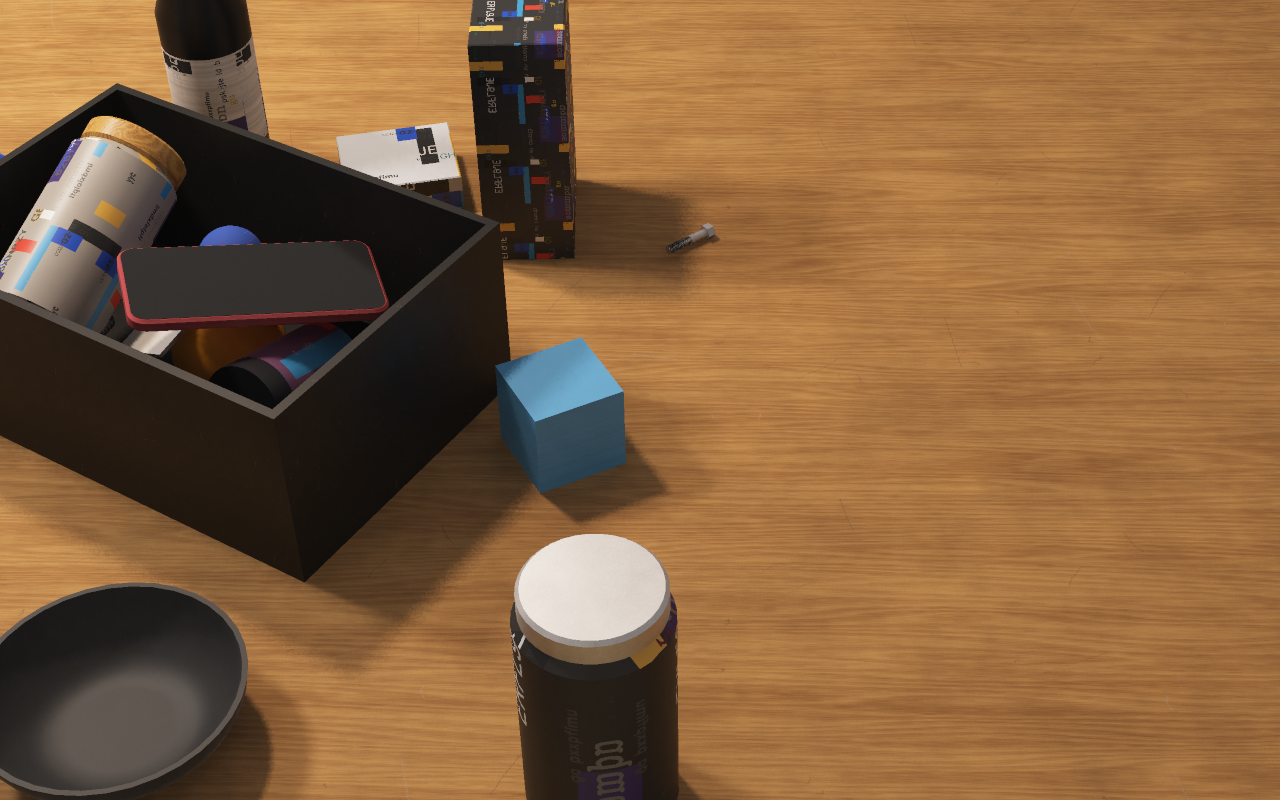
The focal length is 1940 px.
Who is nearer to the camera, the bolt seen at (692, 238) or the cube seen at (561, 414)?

the cube

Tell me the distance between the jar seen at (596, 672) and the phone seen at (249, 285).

approximately 0.377m

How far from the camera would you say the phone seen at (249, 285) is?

approximately 1.103m

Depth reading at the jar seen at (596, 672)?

approximately 0.845m

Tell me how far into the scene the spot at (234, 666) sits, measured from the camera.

approximately 0.992m

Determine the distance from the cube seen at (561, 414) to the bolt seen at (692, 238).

approximately 0.248m

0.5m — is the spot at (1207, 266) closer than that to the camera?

nope

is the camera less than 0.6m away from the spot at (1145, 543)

nope

